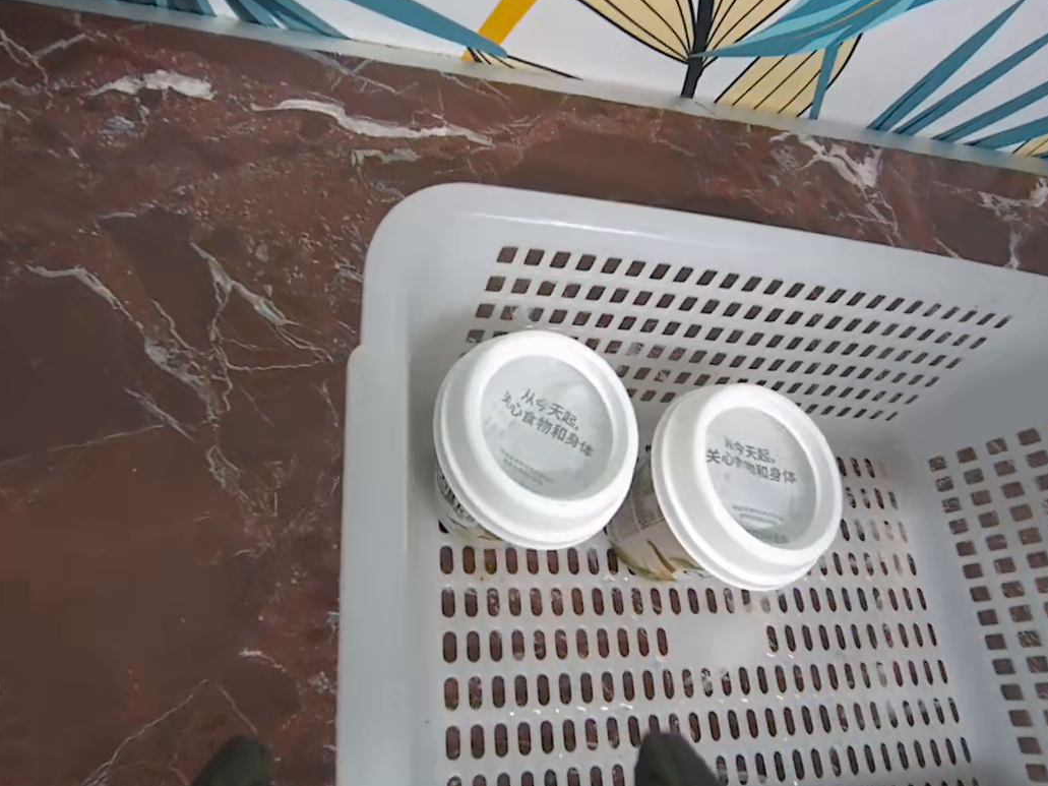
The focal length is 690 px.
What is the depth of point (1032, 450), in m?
0.327
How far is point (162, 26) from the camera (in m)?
0.358
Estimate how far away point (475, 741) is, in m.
0.261
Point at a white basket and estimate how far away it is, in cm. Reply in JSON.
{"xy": [965, 715], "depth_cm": 32.5}
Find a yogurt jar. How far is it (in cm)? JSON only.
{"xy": [728, 511], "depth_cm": 24.6}
